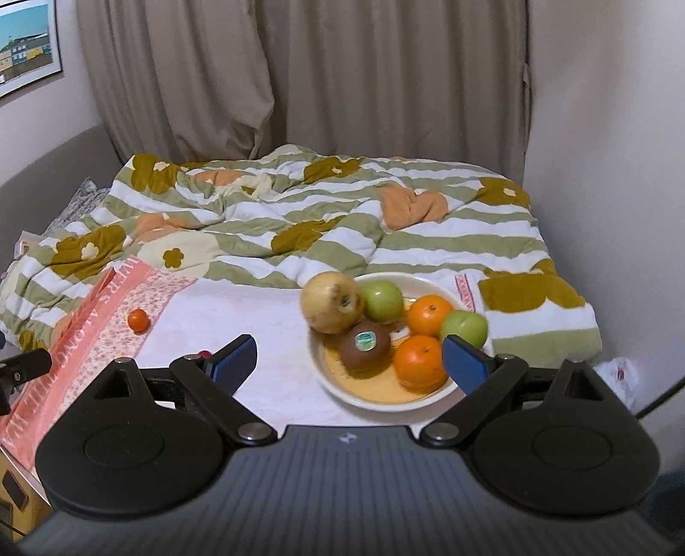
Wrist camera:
Input: For the yellow-brown round fruit at pixel (332, 303) to have a larger x coordinate than the green apple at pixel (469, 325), which way must the x-axis increase across the image: left or right? Return JSON.
Output: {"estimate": "left"}
Input: Starting at the yellow-brown round fruit at pixel (332, 303) in the picture, which horizontal direction leads toward the green apple, left or right? Return JSON.
Output: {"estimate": "right"}
